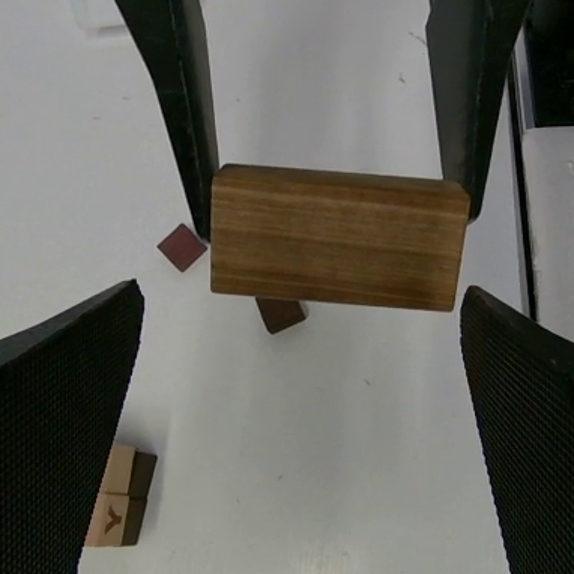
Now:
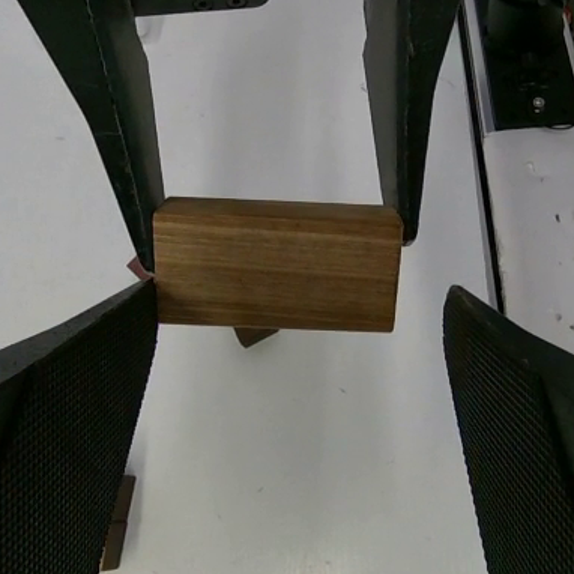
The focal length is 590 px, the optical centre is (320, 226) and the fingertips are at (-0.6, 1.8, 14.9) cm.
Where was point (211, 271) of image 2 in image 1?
[268, 240]
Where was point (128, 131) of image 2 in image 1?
[192, 90]
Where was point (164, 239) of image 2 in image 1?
[223, 205]
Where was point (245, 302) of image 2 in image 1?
[302, 274]
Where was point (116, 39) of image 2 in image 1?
out of view
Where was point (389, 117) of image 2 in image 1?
[458, 87]
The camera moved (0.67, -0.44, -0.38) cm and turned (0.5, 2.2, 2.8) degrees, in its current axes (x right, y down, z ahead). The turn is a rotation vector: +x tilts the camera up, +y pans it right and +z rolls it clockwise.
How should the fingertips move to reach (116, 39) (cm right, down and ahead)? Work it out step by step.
In image 1: out of view, so can't triangulate
Depth ≈ 13.4 cm
Right of the camera = (x − centre x) × depth / focal length = (116 − 320) × 13.4 / 590 = -4.6 cm
Down from the camera = (y − centre y) × depth / focal length = (39 − 226) × 13.4 / 590 = -4.2 cm
Offset = (right, down, depth) − fingertips = (-4.6, -4.2, 13.4) − (-0.6, 1.8, 14.9) = (-4.0, -6.0, -1.5) cm
Between the fingers? no
